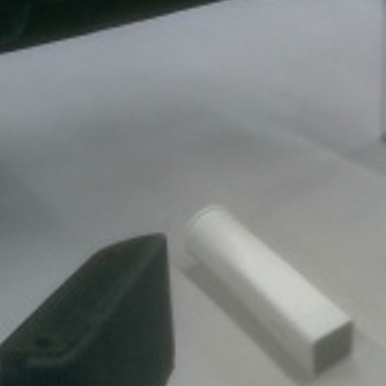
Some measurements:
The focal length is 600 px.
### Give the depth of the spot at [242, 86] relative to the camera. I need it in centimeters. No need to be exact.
~44 centimeters

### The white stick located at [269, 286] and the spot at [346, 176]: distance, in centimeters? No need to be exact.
~12 centimeters

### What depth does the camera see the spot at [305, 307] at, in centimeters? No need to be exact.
~21 centimeters

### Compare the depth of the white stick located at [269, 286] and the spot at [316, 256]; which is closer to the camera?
The white stick located at [269, 286]

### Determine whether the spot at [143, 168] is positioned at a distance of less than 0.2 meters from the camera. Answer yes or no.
No

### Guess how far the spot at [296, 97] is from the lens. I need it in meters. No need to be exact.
~0.42 meters

